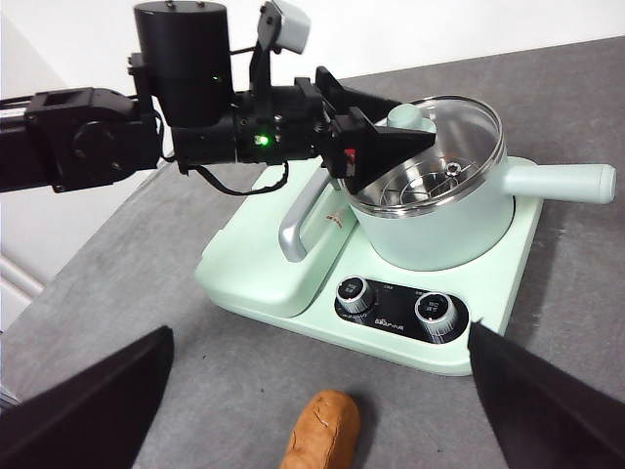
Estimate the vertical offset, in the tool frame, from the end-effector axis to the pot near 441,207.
Down: 0.041 meters.
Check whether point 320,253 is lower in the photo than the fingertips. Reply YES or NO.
NO.
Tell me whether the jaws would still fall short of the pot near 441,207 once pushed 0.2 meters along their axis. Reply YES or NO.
YES.
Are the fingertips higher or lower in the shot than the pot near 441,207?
Lower.
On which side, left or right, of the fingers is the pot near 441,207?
right
